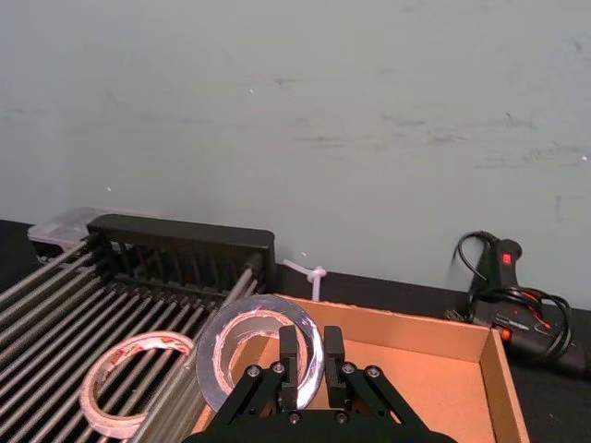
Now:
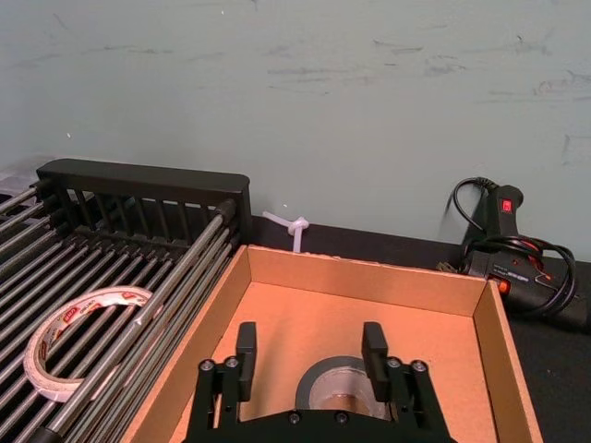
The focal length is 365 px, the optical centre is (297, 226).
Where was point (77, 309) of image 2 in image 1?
[122, 352]
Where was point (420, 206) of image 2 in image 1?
[429, 256]
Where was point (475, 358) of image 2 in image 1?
[481, 402]
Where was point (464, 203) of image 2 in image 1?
[468, 254]
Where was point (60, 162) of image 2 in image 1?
[107, 218]
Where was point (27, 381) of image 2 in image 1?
[82, 418]
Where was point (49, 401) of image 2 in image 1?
[102, 436]
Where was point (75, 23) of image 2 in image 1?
[124, 98]
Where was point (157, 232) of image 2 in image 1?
[189, 279]
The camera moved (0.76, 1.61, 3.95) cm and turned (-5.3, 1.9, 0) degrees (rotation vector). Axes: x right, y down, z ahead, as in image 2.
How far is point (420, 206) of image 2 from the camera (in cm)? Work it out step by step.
Same point in image 1: (429, 256)
Lens distortion: small
Without the rotation = (429, 256) rotated by (5.3, -1.9, 0) degrees = (415, 222)
Disparity in y = 222 − 206 = 16 px
Pixels from centre = 222 − 226 = -4 px
Depth = (focal length × move down − pixels from centre × move ahead) / disparity = (365 × 1.61 − (-4) × 3.95) / 16 = (587.65 − (-15.8)) / 16 = 603.45 / 16 = 37.7 cm
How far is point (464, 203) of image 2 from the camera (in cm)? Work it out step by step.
Same point in image 1: (468, 254)
Lens distortion: small
Without the rotation = (468, 254) rotated by (5.3, -1.9, 0) degrees = (453, 220)
Disparity in y = 220 − 203 = 17 px
Pixels from centre = 220 − 226 = -6 px
Depth = (focal length × move down − pixels from centre × move ahead) / disparity = (365 × 1.61 − (-6) × 3.95) / 17 = (587.65 − (-23.7)) / 17 = 611.35 / 17 = 36.0 cm
